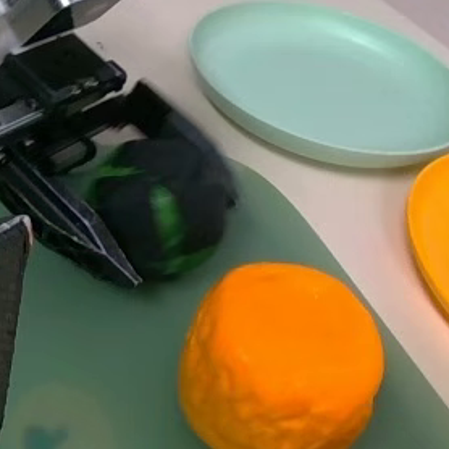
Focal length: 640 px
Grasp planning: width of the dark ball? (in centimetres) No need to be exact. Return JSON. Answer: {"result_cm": 5}
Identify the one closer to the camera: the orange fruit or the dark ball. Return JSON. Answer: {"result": "orange fruit"}
